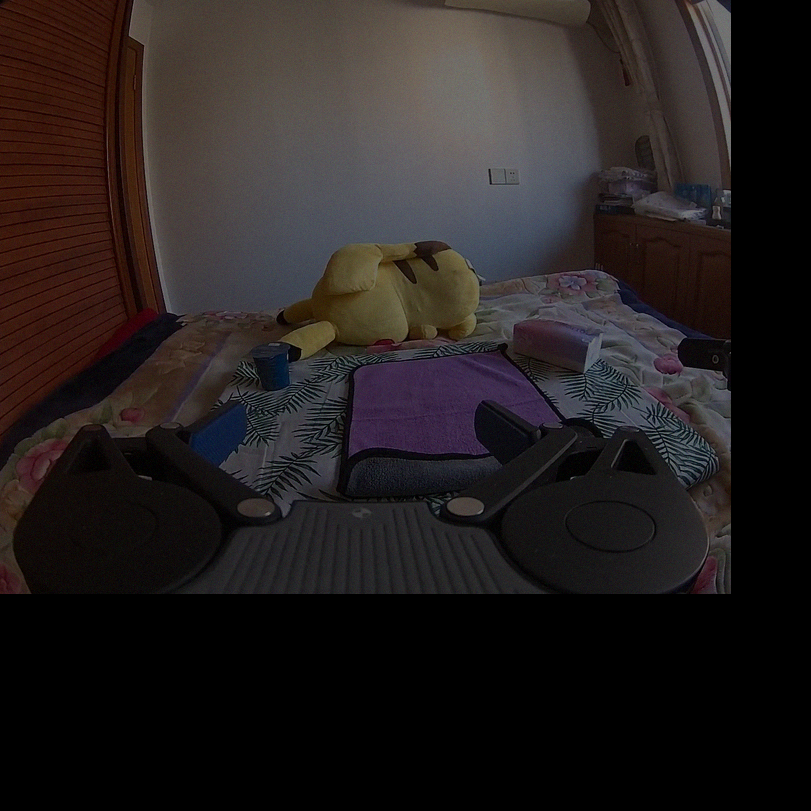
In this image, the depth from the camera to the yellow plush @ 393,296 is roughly 77.9 cm.
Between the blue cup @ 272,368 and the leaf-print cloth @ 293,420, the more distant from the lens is the blue cup.
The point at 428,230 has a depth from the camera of 178.9 cm.
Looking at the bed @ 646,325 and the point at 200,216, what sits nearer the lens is the bed @ 646,325.
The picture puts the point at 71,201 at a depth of 58.7 cm.
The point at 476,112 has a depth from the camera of 163.3 cm.
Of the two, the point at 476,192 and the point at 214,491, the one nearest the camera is the point at 214,491.
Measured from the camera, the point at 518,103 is 160.9 cm away.
